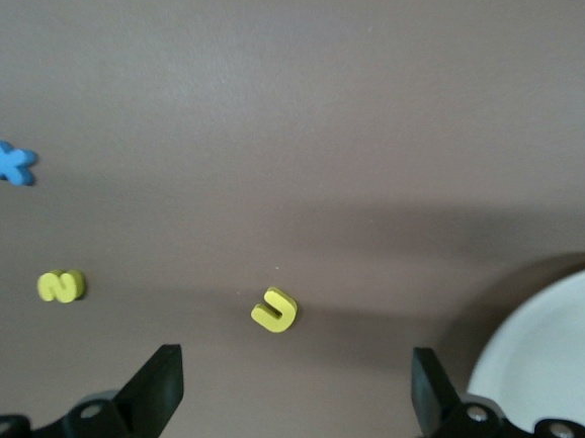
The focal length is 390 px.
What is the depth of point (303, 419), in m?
0.264
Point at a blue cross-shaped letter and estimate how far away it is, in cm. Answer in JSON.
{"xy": [16, 161], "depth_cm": 23.6}
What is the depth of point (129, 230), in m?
0.248
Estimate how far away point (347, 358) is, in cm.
25.4
